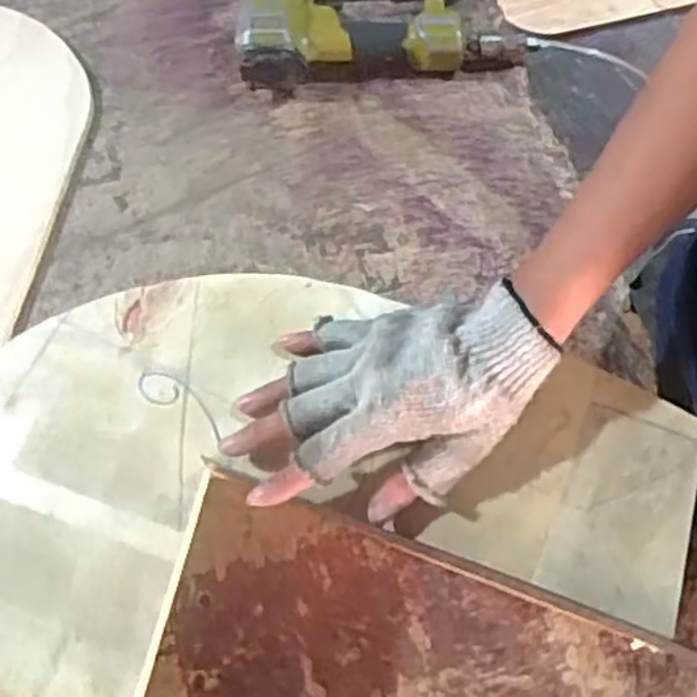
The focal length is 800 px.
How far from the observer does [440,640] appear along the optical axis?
1.863ft

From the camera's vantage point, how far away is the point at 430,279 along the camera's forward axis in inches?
25.82

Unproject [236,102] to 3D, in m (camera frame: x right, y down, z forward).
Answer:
(-0.102, -0.229, 0.739)

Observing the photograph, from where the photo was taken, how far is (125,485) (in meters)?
0.514

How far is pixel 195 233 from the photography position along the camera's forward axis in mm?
700

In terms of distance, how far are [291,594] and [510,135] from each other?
1.357 feet

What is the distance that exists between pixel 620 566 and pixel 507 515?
69 millimetres

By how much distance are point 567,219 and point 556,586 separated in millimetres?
206

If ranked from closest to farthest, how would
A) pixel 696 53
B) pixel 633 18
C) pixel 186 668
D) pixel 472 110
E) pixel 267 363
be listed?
pixel 696 53 < pixel 267 363 < pixel 186 668 < pixel 472 110 < pixel 633 18

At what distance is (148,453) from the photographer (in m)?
0.517

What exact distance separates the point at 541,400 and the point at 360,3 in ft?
1.515

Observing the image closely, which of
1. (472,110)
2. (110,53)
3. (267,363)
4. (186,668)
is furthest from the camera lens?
(110,53)

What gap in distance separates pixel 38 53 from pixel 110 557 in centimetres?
50.7

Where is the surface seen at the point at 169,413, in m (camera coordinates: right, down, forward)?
(-0.107, 0.037, 0.525)

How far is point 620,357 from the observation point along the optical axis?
61.5 cm

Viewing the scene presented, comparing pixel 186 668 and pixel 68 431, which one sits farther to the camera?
pixel 186 668

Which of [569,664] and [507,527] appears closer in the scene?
[507,527]

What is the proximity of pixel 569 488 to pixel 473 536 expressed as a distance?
0.063 m

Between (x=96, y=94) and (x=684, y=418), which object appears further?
(x=96, y=94)

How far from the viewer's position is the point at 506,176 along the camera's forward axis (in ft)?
2.229

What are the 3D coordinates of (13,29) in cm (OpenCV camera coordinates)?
(-31.6, -30.7, 78.2)

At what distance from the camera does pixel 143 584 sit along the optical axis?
19.44 inches

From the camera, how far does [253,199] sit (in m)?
0.702
